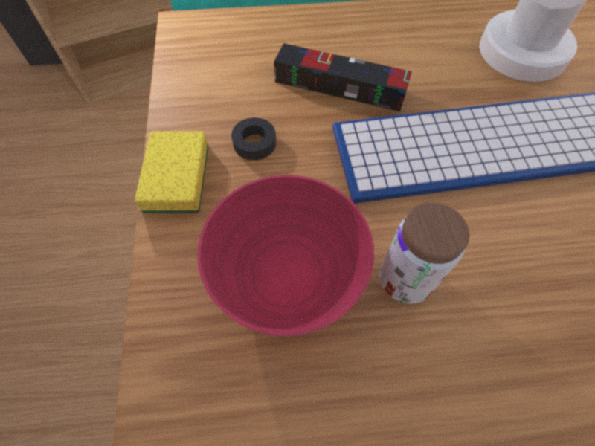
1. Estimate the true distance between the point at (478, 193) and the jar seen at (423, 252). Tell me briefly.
Best guess: 22.5 centimeters.
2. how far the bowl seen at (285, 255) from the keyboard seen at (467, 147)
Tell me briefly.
My estimate is 28.6 centimeters.
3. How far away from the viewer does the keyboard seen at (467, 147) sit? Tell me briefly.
Depth: 55.1 centimeters.
